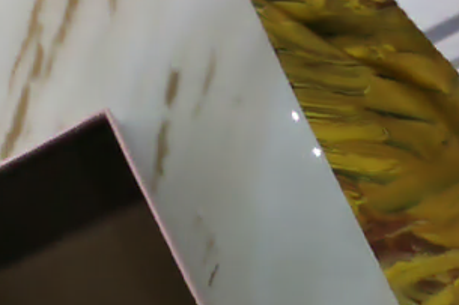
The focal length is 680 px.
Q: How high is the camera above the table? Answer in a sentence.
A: The camera is 0.380 m above the table.
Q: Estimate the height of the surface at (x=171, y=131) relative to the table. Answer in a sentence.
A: Relative to the table, the height of the surface at (x=171, y=131) is 0.000 m.
